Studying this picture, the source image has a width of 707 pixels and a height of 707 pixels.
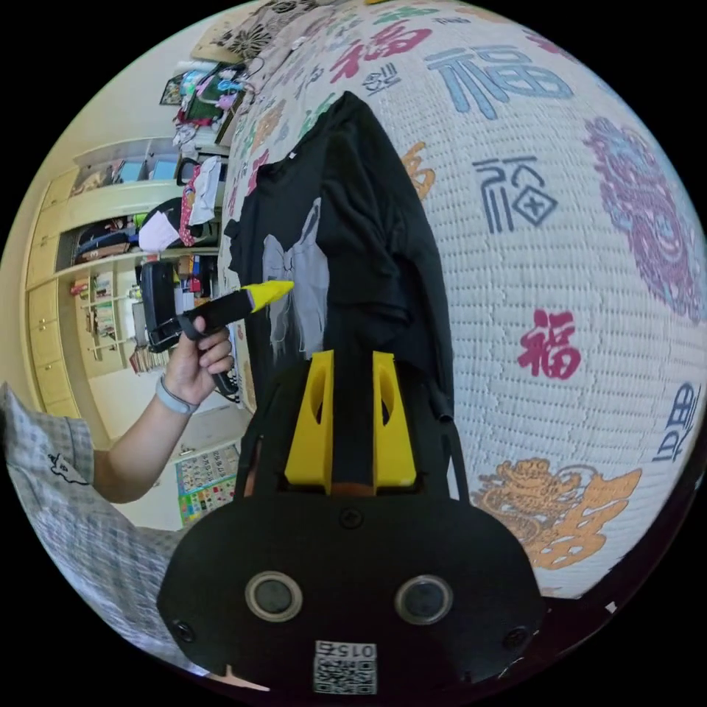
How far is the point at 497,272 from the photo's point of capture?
95 mm

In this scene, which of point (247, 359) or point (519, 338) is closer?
point (519, 338)

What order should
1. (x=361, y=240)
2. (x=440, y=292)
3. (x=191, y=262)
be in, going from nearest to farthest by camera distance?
(x=440, y=292) < (x=361, y=240) < (x=191, y=262)

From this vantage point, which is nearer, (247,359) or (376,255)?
(376,255)

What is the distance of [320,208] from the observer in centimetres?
16.1

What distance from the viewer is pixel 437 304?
118mm

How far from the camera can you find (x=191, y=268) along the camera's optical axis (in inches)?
53.95

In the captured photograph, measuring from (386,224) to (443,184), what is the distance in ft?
0.16

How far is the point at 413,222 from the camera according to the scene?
116 mm

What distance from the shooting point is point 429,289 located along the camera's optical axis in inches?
4.62

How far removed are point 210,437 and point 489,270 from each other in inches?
88.46

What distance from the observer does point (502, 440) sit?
108mm

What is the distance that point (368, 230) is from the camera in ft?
0.43

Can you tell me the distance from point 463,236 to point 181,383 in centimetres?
33.4

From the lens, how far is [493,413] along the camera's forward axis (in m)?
0.11

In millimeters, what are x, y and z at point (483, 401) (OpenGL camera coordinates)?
(84, -28, -116)

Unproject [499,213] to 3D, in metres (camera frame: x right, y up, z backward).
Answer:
(0.084, 0.082, -0.083)

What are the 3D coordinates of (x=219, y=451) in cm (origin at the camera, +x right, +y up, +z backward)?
(-113.3, -80.1, -146.6)

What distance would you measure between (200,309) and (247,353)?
277 mm

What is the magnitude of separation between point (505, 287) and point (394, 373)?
3.18 inches

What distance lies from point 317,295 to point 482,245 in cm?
16.0

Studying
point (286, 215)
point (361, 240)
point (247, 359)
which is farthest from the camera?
point (247, 359)

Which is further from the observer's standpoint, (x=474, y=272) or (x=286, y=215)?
(x=286, y=215)
